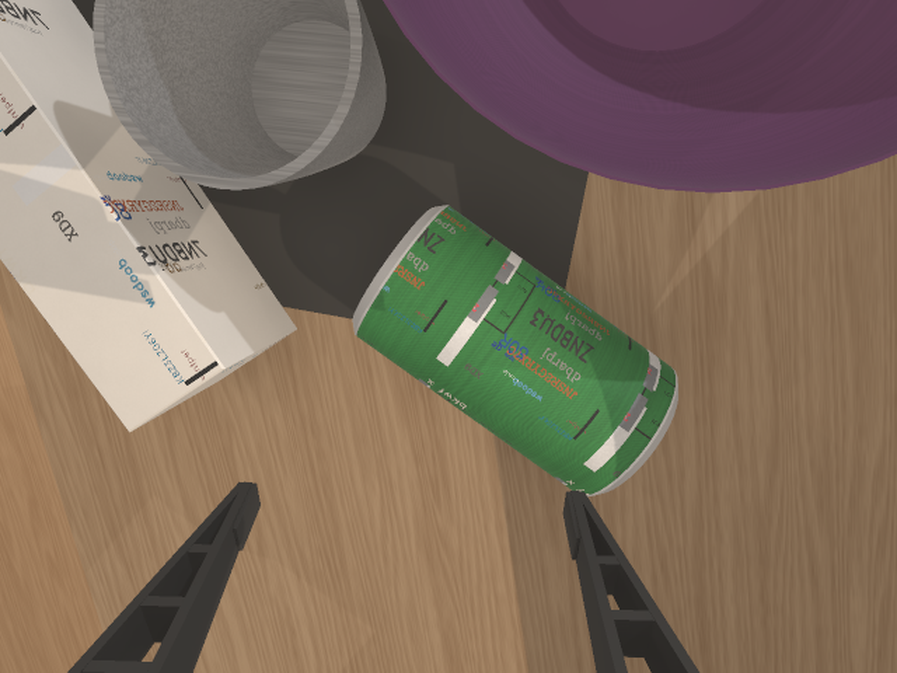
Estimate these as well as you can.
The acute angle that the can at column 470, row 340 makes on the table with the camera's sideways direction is 35°.
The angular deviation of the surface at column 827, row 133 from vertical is 24°.
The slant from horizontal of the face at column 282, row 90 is 0°.
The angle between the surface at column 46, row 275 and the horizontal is 0°.
